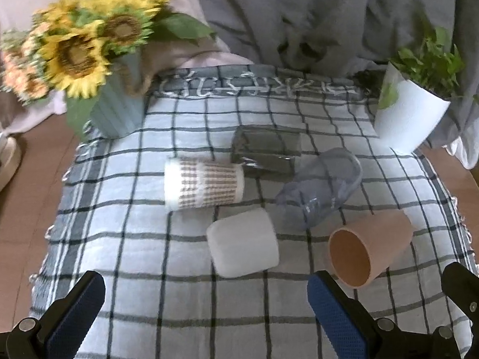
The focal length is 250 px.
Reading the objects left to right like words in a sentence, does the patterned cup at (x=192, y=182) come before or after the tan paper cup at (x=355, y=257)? before
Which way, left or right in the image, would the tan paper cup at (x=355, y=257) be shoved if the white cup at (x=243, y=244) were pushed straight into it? right
